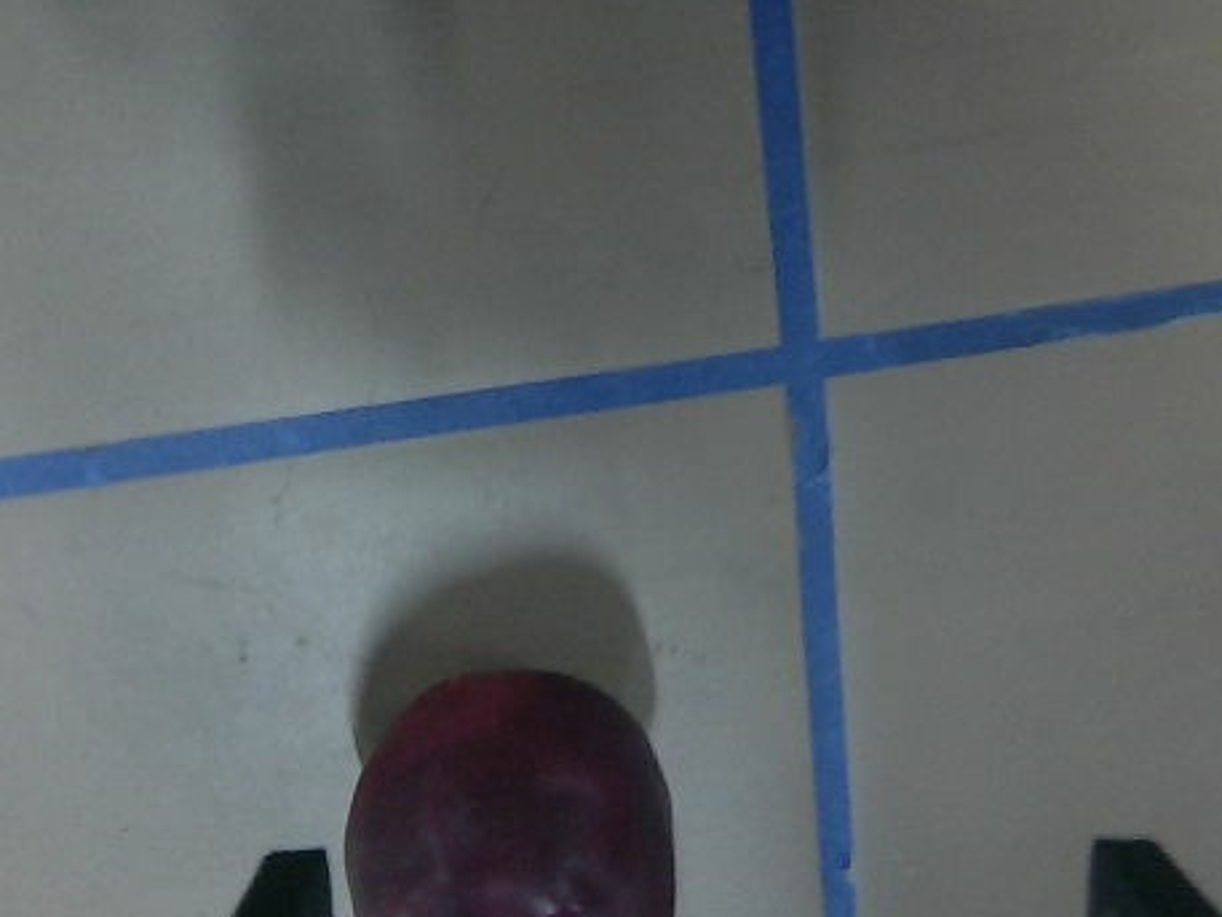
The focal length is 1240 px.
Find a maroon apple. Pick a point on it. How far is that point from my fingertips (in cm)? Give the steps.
Where the fingertips would meet: at (702, 871), depth ≈ 16.0 cm
Maroon apple: at (506, 843), depth ≈ 25.6 cm
Forward = object depth − fingertip depth = 25.6 − 16.0 = 9.6 cm
Right of the fingertips ≈ -3.3 cm
Down from the fingertips ≈ 2.9 cm
Total distance = √(forward² + right² + down²) = √(9.6² + (-3.3)² + 2.9²) = 10.6 cm
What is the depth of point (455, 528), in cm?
30.1
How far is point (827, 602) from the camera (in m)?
0.324
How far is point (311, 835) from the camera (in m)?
0.321
